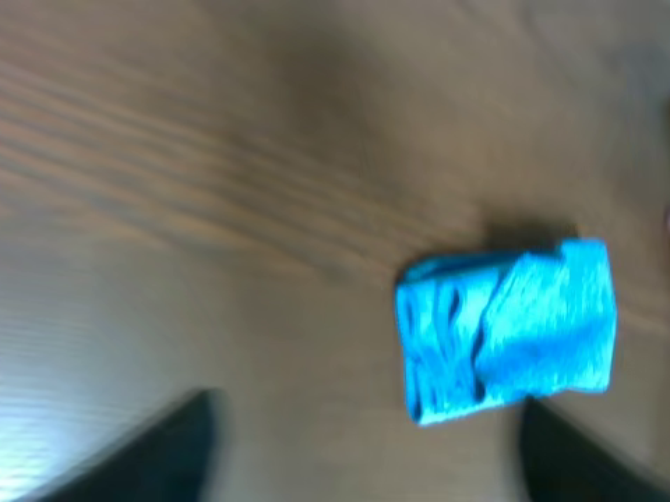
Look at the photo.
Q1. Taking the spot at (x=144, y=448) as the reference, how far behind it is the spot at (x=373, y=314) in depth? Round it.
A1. Approx. 0.21 m

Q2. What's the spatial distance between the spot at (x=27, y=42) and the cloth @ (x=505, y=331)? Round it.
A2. Approx. 0.31 m

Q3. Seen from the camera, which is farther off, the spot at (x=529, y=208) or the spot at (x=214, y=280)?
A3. The spot at (x=529, y=208)

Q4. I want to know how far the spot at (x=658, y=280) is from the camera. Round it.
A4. Approx. 0.40 m

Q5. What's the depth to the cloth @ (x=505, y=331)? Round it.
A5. Approx. 0.28 m

